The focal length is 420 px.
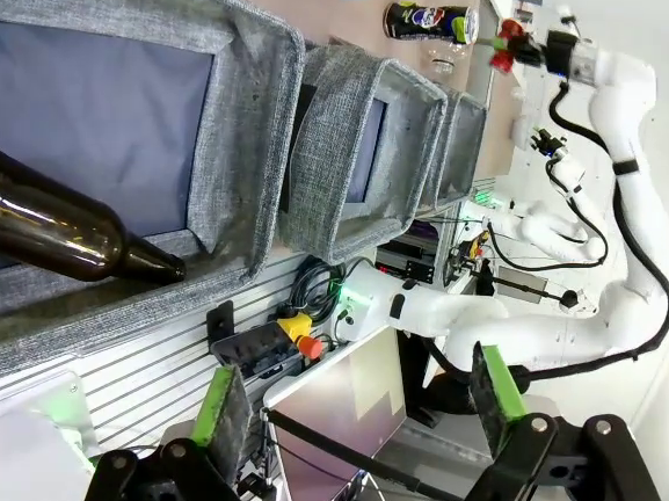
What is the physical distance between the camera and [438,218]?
2033 millimetres

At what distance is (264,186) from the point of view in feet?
1.162

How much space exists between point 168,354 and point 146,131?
390 millimetres

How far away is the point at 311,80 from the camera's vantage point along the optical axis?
15.10 inches

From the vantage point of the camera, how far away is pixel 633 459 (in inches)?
2.77

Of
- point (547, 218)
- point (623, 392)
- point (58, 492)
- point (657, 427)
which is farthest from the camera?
point (623, 392)

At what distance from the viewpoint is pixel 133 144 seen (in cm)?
28.8

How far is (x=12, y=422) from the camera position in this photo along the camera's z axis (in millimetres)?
342

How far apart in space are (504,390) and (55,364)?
494 mm

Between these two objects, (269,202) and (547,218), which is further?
(547,218)

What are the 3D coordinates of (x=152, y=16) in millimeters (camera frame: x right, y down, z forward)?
(-132, -168, 251)

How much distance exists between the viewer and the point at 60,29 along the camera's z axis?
0.201 m

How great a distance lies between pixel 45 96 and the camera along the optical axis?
0.213 metres

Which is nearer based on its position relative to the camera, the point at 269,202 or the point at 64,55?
the point at 64,55

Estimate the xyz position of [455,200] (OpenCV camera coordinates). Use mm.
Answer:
(258, -109, 872)

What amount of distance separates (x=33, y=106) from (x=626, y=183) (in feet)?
2.632

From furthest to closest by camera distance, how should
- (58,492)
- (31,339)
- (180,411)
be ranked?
(180,411)
(58,492)
(31,339)

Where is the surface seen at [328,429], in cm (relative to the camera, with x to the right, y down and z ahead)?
(-1.5, 42.0, 92.5)

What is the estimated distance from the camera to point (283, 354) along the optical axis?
65.7 cm

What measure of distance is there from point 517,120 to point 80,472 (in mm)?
2689

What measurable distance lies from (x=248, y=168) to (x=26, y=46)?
0.722 feet

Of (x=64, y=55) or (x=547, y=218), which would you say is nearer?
(x=64, y=55)

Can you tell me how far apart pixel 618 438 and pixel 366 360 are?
1.079 meters
